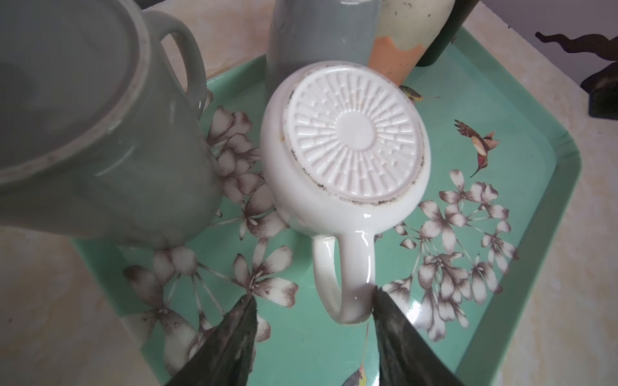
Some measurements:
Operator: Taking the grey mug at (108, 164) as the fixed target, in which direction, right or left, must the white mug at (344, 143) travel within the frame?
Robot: left
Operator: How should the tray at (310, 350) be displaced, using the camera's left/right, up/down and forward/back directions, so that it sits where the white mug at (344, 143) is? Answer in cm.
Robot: 1.7cm to the right, 12.7cm up, 4.4cm back
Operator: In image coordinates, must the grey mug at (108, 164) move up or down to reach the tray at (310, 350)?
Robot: down
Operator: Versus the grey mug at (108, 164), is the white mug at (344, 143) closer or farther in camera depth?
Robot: farther
